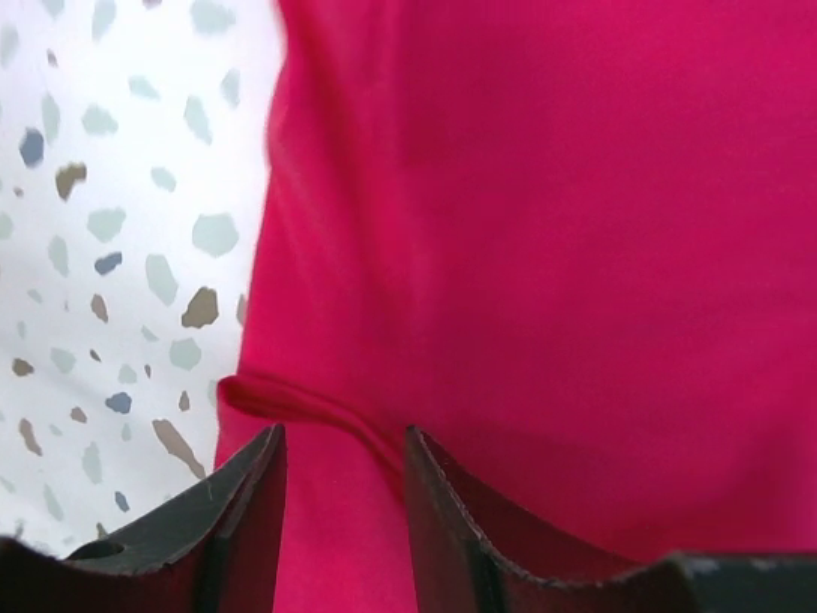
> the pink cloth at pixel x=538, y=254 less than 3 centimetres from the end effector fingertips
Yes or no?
no
